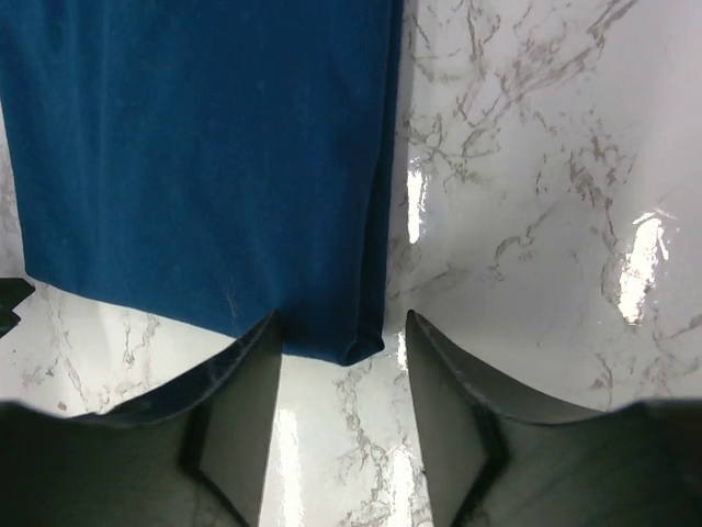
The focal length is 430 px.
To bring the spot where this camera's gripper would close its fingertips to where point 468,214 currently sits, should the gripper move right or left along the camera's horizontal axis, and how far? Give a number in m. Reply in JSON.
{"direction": "right", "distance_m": 0.040}

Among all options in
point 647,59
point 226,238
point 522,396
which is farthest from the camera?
point 226,238

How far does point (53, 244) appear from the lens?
0.230m

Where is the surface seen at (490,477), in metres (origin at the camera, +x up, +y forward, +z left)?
(-0.030, 0.061, -0.020)

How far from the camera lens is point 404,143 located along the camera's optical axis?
13.9 cm

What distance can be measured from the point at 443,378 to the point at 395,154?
79 mm

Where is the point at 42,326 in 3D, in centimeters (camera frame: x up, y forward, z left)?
(-4.1, 28.4, 20.5)

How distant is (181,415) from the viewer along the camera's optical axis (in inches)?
2.59

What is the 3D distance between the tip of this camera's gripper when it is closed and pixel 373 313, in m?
0.012

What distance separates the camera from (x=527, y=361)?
137 millimetres

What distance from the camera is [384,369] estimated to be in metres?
0.164

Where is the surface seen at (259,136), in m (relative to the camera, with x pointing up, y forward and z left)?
(0.045, 0.151, 0.032)

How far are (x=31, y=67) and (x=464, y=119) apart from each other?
0.704ft

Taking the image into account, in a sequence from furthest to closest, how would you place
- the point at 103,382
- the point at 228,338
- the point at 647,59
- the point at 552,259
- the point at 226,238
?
the point at 103,382 > the point at 228,338 > the point at 226,238 > the point at 552,259 > the point at 647,59

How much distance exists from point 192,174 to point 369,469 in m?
0.141

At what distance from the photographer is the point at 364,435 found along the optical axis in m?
0.176

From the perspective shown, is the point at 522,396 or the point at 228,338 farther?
the point at 228,338

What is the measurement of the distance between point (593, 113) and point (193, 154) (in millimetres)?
138

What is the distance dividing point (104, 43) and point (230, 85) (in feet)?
0.239

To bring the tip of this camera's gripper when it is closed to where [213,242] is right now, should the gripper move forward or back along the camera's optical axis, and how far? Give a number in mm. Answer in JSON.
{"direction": "forward", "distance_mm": 24}

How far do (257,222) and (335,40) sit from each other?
0.067 meters

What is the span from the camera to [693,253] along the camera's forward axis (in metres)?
0.110

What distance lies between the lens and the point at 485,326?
0.141 meters

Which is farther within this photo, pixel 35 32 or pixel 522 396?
pixel 35 32

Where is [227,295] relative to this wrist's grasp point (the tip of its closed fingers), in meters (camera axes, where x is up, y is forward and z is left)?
(0.008, 0.027, 0.048)

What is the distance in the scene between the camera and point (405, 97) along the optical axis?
0.135 meters
